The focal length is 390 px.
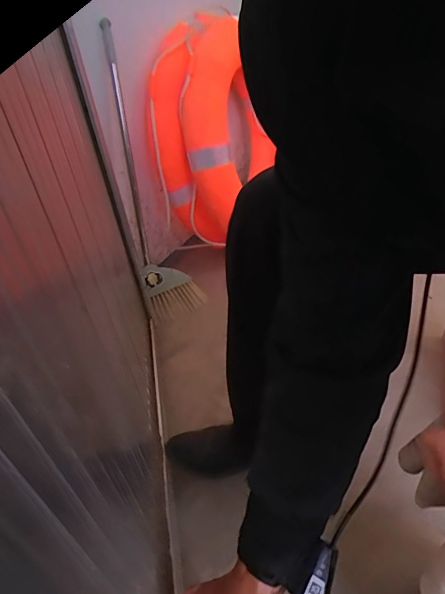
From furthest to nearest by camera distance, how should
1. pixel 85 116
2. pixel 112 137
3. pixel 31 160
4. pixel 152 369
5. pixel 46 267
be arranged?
1. pixel 112 137
2. pixel 152 369
3. pixel 85 116
4. pixel 46 267
5. pixel 31 160

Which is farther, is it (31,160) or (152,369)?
(152,369)

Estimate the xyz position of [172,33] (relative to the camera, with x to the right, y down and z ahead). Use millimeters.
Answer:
(-154, -811, 1207)

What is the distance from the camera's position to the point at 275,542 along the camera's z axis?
37.9 cm

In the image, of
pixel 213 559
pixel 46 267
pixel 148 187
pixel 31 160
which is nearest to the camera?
pixel 31 160

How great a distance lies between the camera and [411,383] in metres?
0.41

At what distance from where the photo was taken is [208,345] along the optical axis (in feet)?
3.35

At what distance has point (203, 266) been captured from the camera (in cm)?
131.2

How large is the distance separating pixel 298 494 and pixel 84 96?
0.74 m

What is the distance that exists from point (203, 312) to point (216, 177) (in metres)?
0.38

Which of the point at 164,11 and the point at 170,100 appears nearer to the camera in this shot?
the point at 170,100

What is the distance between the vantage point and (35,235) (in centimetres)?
43.0

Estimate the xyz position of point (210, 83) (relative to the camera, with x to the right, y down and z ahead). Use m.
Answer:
(-0.030, -0.560, 1.025)

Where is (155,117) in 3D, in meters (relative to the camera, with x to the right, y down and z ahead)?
(-0.174, -0.468, 1.024)

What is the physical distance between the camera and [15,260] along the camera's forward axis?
43.1 cm

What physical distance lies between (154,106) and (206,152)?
0.601 feet

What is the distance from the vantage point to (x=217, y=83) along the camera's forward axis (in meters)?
1.04

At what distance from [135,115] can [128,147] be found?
8.7 centimetres

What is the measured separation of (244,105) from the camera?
57.68 inches

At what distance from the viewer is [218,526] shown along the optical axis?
2.164ft

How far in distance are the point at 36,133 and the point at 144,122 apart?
72.5 centimetres

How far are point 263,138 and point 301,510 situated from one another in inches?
54.30

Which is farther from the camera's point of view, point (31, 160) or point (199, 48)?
point (199, 48)
